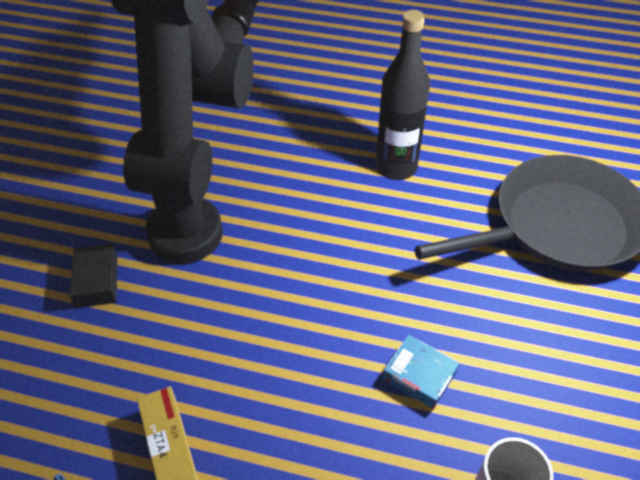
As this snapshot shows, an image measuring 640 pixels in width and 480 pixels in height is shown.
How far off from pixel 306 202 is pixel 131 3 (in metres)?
0.447

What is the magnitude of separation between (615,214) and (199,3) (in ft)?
2.448

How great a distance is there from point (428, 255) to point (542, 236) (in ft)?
0.744

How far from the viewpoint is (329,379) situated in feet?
3.132

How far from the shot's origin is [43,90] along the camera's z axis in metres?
1.359

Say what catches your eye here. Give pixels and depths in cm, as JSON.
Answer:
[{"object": "bottle", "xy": [403, 105], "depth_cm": 106.9}]

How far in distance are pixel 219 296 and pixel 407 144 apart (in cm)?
39.6

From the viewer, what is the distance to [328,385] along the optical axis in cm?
94.9

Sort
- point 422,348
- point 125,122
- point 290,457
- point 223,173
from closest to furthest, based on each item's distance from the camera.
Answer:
1. point 290,457
2. point 422,348
3. point 223,173
4. point 125,122

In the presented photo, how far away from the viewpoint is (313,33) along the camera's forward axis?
1478mm

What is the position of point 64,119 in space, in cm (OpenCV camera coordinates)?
(-48.7, -23.0, 130.4)

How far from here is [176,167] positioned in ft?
3.108

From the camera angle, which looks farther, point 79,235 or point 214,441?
point 79,235

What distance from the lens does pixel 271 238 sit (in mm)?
1116

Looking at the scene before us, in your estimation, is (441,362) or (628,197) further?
(628,197)

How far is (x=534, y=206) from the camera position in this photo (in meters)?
1.152

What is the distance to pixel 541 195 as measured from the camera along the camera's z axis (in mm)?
1168

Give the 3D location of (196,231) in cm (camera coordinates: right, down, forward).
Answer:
(-19.4, -1.3, 107.4)
